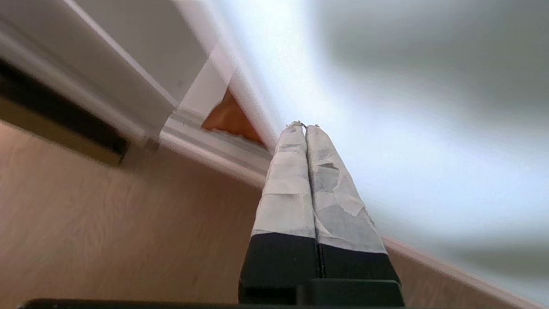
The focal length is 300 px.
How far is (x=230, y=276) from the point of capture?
2.432 feet

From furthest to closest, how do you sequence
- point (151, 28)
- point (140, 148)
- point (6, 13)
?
point (140, 148)
point (151, 28)
point (6, 13)

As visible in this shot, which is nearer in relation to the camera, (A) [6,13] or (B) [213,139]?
(A) [6,13]

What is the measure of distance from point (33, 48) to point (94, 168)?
1.656 feet

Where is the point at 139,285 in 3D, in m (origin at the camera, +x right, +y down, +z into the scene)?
(-0.352, 0.342, 0.777)

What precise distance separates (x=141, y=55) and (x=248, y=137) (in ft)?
1.004

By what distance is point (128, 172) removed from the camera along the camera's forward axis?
898 millimetres

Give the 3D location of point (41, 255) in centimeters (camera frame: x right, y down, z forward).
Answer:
(-67.4, 29.1, 86.0)

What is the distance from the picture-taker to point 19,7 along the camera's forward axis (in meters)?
0.461

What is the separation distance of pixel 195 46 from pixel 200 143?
0.858ft

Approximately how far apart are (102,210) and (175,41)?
0.529 metres

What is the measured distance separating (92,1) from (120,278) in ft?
2.185

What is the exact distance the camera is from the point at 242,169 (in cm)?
75.4

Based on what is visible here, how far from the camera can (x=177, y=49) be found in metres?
0.753

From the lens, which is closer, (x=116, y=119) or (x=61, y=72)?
(x=61, y=72)

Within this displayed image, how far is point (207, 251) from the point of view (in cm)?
77.3

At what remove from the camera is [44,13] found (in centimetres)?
49.2

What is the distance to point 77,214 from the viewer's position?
882mm

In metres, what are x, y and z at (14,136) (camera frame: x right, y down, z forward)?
(-0.899, -0.064, 1.023)

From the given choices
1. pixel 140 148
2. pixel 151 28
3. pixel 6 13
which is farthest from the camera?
pixel 140 148

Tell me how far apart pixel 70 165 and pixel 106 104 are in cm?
43.4

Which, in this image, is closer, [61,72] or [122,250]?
[61,72]

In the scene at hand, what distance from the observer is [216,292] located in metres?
0.735
